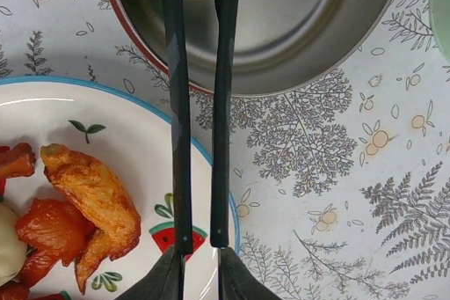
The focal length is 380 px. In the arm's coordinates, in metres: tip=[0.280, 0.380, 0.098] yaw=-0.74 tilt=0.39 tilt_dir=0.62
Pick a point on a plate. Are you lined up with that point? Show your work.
Plate: pixel (11, 111)
Spot straight below the gripper: (190, 171)
Gap right in the picture ≈ -0.090 m
Gap up in the picture ≈ 0.038 m
Picture right, in the arm's axes = (cos(yaw), sin(yaw)) = (cos(-0.74), sin(-0.74)) = (0.738, -0.674)
Picture up, in the arm's axes = (-sin(yaw), cos(yaw)) = (0.674, 0.738)
Move = gap right × picture right + gap up × picture up = -0.090 × (0.738, -0.674) + 0.038 × (0.674, 0.738) = (-0.041, 0.089) m
New position = tip + move = (0.280, 0.380) + (-0.041, 0.089) = (0.239, 0.469) m
Distance to move = √((-0.041)² + 0.089²) = 0.098 m
Lined up (within 0.02 m)? 0.098 ≥ 0.02, so no
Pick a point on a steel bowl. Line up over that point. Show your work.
Steel bowl: pixel (301, 30)
Spot straight below the gripper: (190, 171)
Gap right in the picture ≈ 0.059 m
Gap up in the picture ≈ 0.073 m
Picture right, in the arm's axes = (cos(yaw), sin(yaw)) = (cos(-0.74), sin(-0.74)) = (0.738, -0.674)
Picture up, in the arm's axes = (-sin(yaw), cos(yaw)) = (0.674, 0.738)
Move = gap right × picture right + gap up × picture up = 0.059 × (0.738, -0.674) + 0.073 × (0.674, 0.738) = (0.093, 0.014) m
New position = tip + move = (0.280, 0.380) + (0.093, 0.014) = (0.373, 0.394) m
Distance to move = √(0.093² + 0.014²) = 0.094 m
Lined up to begin with (within 0.02 m)? 0.094 ≥ 0.02, so no
